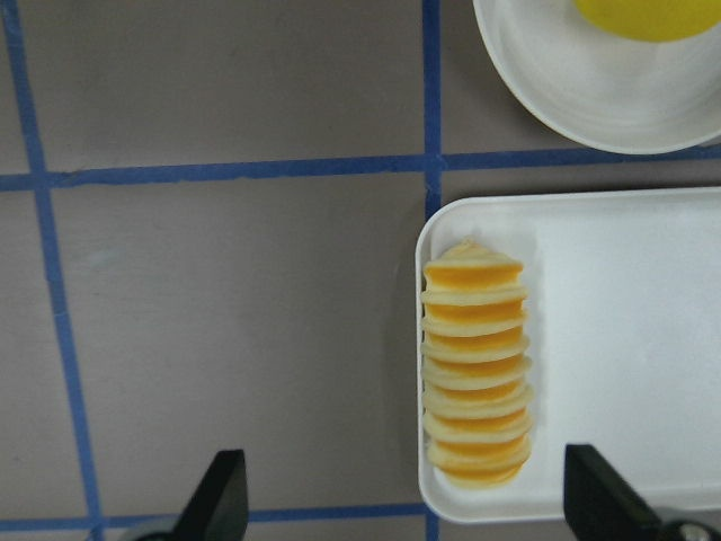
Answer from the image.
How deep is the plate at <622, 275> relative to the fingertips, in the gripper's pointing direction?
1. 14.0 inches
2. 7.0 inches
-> 2.
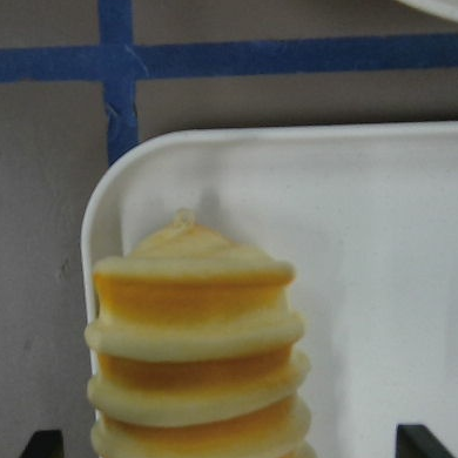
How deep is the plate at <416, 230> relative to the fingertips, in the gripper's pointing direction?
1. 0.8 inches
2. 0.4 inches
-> 1.
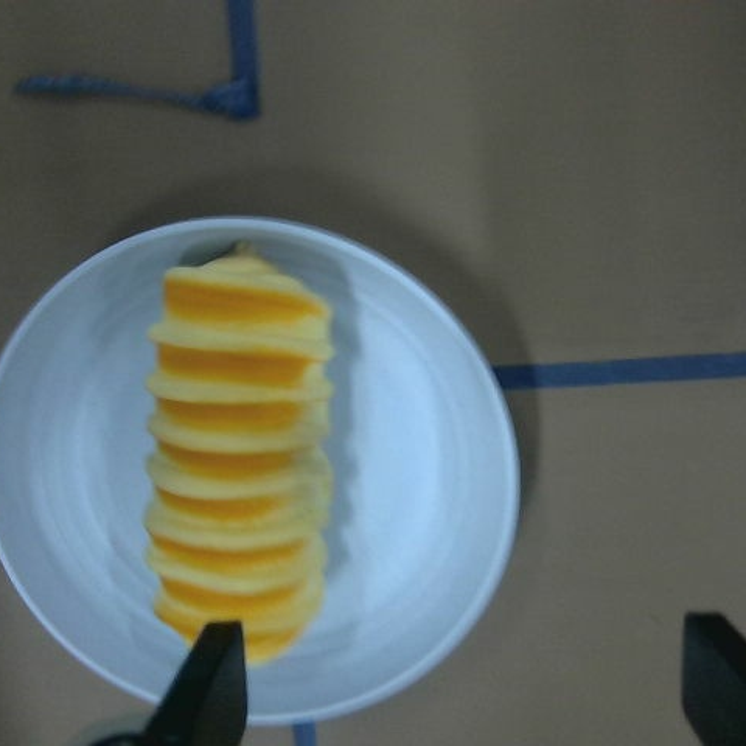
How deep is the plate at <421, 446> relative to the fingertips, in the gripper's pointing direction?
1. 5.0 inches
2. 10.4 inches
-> 1.
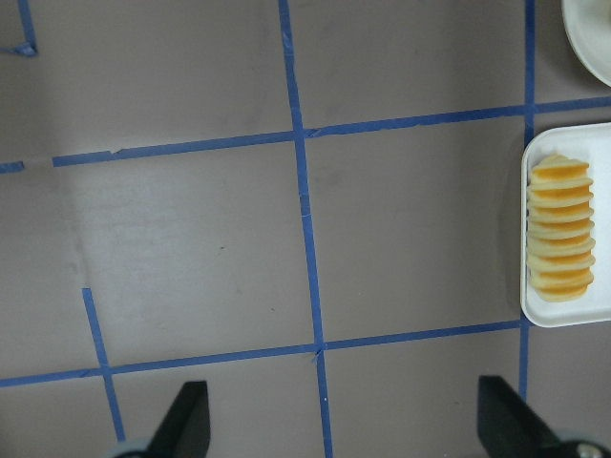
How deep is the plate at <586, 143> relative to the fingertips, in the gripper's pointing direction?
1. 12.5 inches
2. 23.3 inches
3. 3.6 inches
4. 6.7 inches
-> 1.
